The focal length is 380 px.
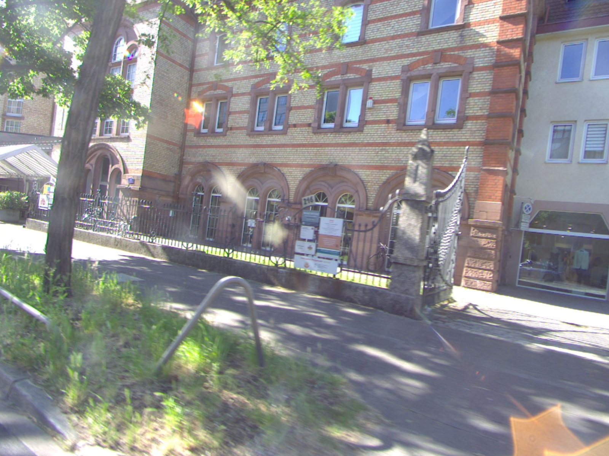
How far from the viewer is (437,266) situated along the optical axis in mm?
7220

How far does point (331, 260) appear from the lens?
7191 mm

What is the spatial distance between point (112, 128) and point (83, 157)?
1660cm

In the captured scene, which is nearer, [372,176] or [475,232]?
[475,232]

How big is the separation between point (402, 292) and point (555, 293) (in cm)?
1127

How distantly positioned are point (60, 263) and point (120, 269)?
3276 mm

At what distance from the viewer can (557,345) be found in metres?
5.39

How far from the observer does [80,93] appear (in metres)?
4.86

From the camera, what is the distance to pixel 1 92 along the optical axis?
11.2 metres

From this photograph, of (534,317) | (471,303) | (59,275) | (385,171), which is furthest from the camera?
(385,171)

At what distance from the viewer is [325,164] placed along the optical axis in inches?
568

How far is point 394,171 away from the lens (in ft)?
42.2

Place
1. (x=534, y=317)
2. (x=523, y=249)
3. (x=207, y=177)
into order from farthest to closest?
1. (x=207, y=177)
2. (x=523, y=249)
3. (x=534, y=317)

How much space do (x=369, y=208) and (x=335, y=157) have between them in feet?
7.85

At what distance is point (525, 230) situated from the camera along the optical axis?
572 inches

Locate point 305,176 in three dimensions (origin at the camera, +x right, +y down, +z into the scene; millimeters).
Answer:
(53, -1953, 14871)

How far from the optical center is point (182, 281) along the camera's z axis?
7320 millimetres

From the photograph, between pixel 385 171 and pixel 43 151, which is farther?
pixel 43 151

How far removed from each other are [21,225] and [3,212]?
0.75 m

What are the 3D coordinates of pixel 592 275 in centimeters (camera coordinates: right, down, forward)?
(1070, 171, 1352)

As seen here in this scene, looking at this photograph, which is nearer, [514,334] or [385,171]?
[514,334]

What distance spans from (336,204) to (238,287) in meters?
7.69

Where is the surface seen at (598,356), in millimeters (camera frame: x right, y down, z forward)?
(4072, 1715, 4999)
